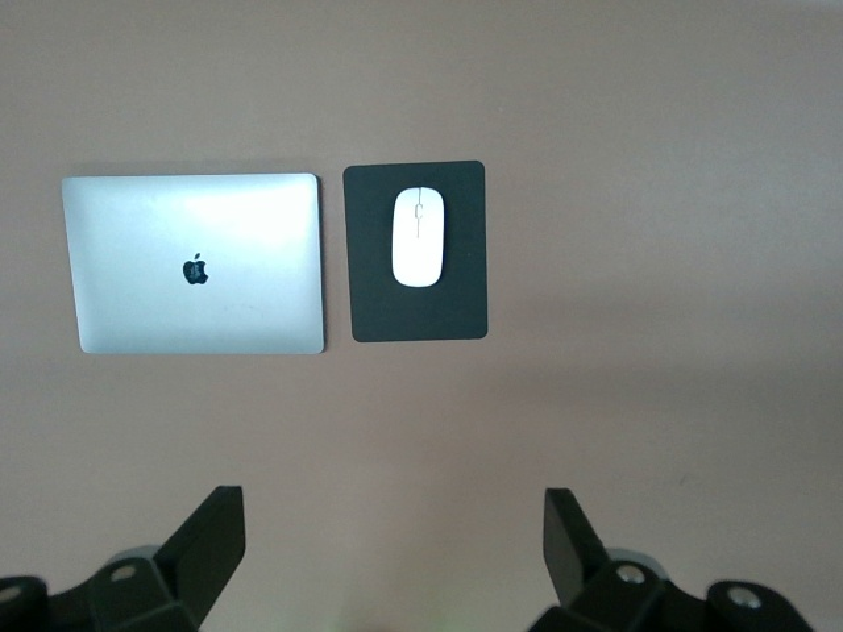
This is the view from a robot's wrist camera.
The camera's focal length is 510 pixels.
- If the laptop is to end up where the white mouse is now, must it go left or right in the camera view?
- Right.
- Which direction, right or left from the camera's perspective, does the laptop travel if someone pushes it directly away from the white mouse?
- Left.
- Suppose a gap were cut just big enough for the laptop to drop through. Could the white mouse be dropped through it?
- Yes.
